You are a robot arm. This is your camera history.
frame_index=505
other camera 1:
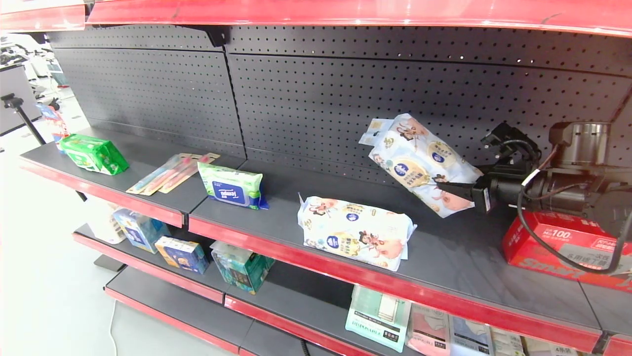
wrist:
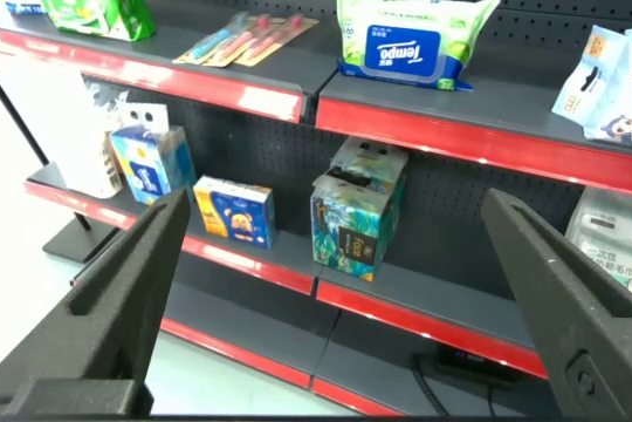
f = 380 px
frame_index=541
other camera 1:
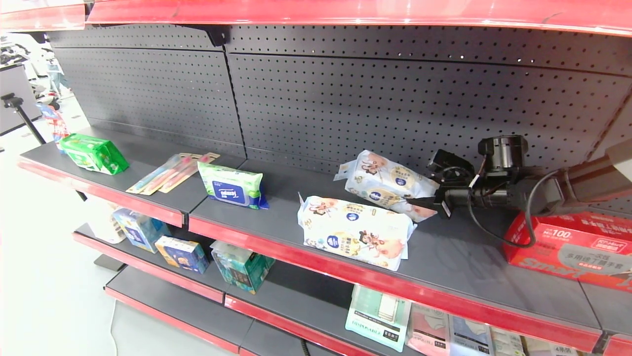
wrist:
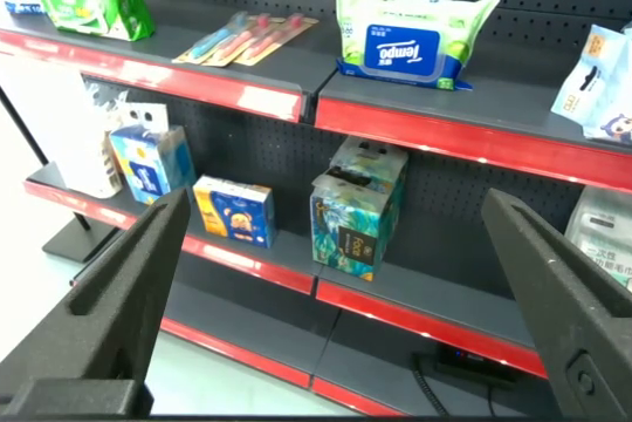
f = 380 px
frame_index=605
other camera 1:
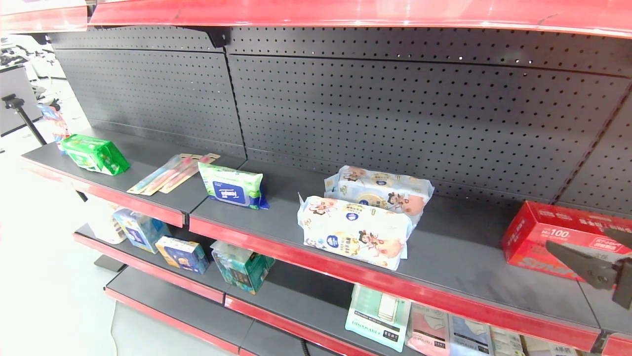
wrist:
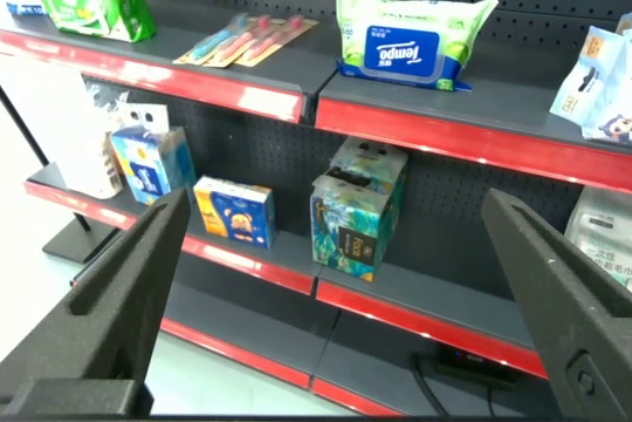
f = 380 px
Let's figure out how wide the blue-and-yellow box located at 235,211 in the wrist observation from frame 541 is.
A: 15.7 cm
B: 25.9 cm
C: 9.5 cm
A
